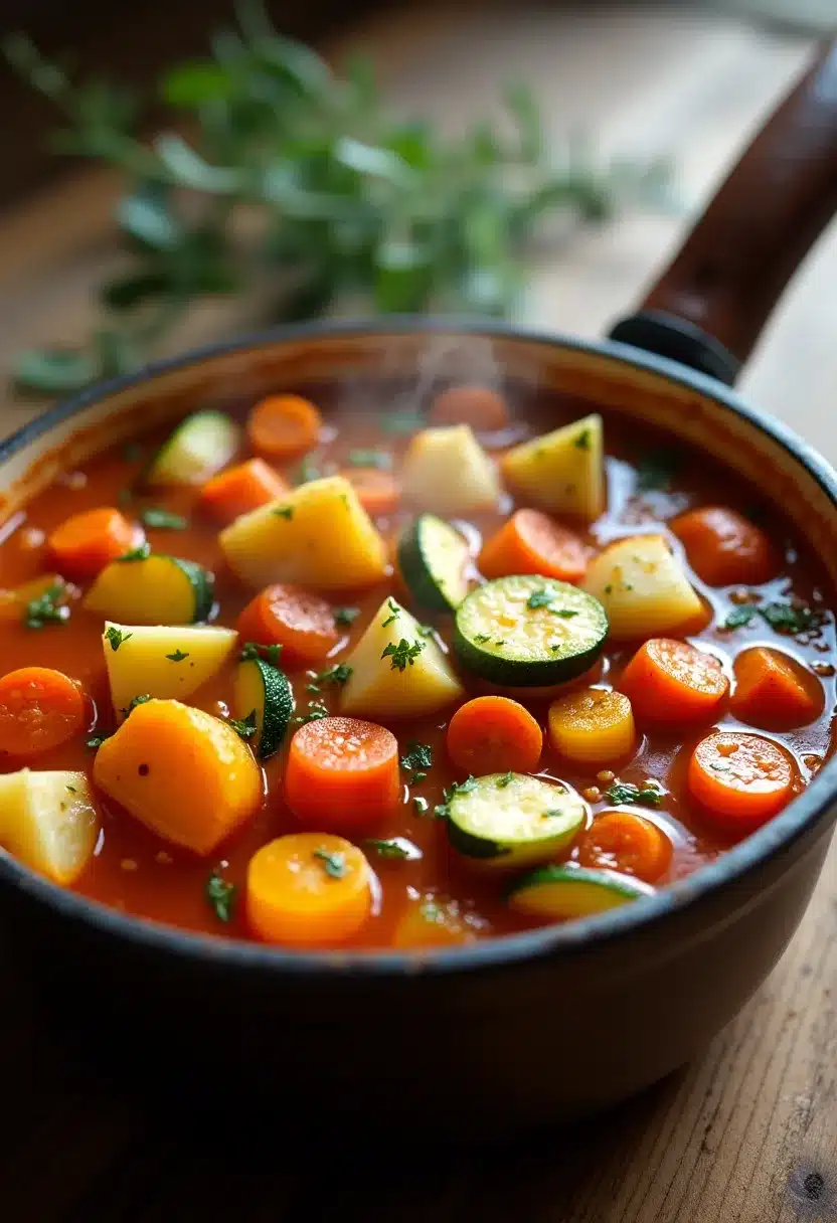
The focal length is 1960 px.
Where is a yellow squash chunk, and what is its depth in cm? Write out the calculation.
Position in the image: (180, 774)
Edges: (112, 736), (253, 814)
Size in the image = √((253 - 112)² + (814 - 736)²) = 161 px
Physical size ≈ 3.4 cm
Distance from the camera = focal length · physical size / size in the image = 1960 · 3.4 / 161 = 41.4 cm
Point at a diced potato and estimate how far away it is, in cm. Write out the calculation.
Position in the image: (309, 539)
Edges: (220, 542), (380, 538)
Size in the image = √((380 - 220)² + (542 - 538)²) = 160 px
Physical size ≈ 3.9 cm
Distance from the camera = focal length · physical size / size in the image = 1960 · 3.9 / 160 = 47.8 cm
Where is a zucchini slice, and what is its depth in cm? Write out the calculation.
Position in the image: (529, 632)
Edges: (454, 633), (606, 629)
Size in the image = √((606 - 454)² + (633 - 629)²) = 152 px
Physical size ≈ 3.4 cm
Distance from the camera = focal length · physical size / size in the image = 1960 · 3.4 / 152 = 43.8 cm
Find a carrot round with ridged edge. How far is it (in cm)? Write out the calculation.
Position in the image: (307, 889)
Edges: (246, 899), (369, 881)
Size in the image = √((369 - 246)² + (899 - 881)²) = 124 px
Physical size ≈ 2.5 cm
Distance from the camera = focal length · physical size / size in the image = 1960 · 2.5 / 124 = 39.5 cm
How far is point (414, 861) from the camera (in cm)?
41.0
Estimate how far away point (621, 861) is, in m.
0.405
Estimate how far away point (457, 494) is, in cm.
50.1
